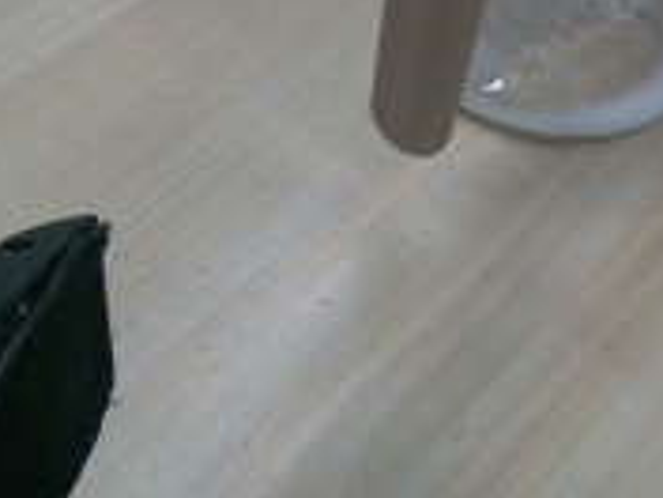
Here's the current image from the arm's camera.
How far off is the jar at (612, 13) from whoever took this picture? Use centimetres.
approx. 16.2 cm
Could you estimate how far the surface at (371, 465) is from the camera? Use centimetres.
approx. 14.7 cm
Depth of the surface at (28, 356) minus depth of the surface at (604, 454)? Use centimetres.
approx. -7.3 cm
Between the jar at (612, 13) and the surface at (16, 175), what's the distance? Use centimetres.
approx. 13.1 cm
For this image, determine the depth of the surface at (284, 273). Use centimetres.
approx. 16.8 cm
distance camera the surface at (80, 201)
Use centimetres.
approx. 17.6 cm
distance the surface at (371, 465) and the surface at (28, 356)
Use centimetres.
approx. 8.4 cm
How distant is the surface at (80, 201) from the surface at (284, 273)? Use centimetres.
approx. 4.7 cm
